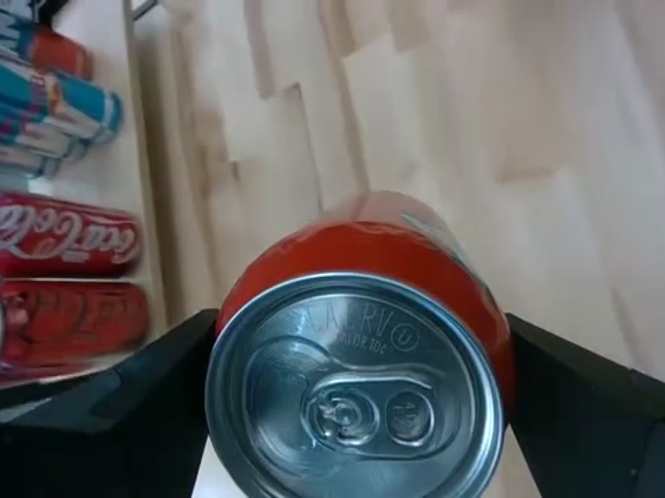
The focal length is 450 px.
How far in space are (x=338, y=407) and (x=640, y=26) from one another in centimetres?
30.9

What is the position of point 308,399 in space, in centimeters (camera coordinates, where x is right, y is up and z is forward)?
(-0.4, -2.7, 8.0)

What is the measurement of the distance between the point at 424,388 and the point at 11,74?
1.360 ft

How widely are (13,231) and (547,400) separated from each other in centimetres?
34.8

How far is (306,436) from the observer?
0.081 meters

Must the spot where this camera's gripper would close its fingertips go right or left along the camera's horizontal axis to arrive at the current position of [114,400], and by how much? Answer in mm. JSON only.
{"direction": "left", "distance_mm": 37}

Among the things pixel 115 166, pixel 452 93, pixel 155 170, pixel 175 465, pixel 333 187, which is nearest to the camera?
pixel 175 465

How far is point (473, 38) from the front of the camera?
1.049 feet

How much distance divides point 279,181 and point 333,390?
0.326 m

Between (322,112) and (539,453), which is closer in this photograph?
(539,453)

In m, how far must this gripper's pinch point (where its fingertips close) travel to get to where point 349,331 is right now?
0.033

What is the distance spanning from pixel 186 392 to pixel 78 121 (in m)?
0.411

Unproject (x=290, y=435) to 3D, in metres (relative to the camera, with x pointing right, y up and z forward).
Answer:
(-0.008, -0.034, 0.082)

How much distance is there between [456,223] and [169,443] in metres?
0.269

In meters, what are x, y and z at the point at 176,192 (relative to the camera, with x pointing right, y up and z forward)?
(-0.159, 0.057, 0.452)

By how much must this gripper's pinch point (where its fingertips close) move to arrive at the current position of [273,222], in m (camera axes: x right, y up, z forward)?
(-0.058, 0.044, 0.280)

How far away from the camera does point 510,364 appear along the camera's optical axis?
0.085 metres

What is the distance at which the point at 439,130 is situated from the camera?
325 mm

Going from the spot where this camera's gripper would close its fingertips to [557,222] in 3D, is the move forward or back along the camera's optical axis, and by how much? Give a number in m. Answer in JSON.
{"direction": "forward", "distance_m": 0.173}

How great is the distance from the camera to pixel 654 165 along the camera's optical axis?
10.30 inches

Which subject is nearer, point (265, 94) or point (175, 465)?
point (175, 465)

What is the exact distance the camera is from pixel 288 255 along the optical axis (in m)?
0.084

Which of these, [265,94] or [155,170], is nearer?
[265,94]

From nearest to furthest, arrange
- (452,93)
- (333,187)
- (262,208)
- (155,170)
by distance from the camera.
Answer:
(452,93) → (333,187) → (262,208) → (155,170)

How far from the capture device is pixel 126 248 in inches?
15.21

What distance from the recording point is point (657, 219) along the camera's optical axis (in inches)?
10.18

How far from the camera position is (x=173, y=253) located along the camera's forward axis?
1.464 ft
